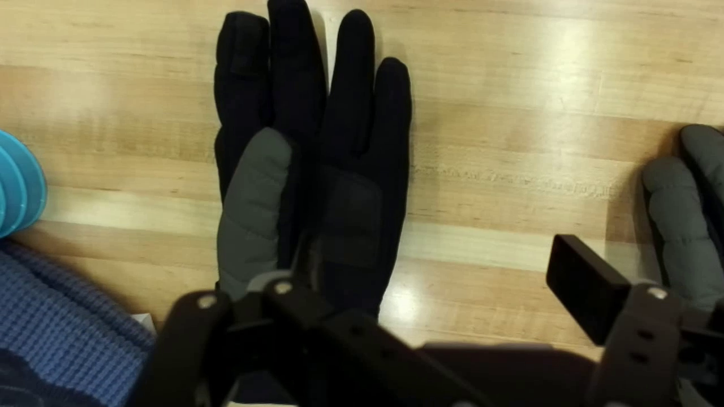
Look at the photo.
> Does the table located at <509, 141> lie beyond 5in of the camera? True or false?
True
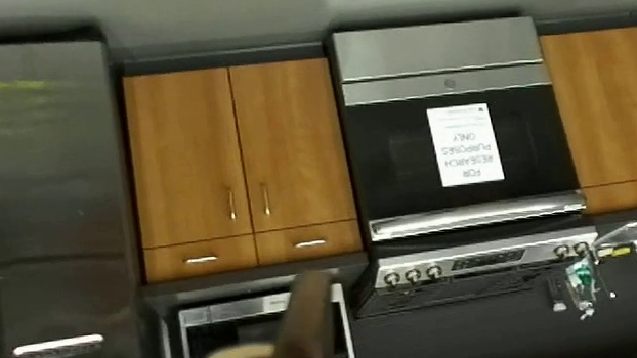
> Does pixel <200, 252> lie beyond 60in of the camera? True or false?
True
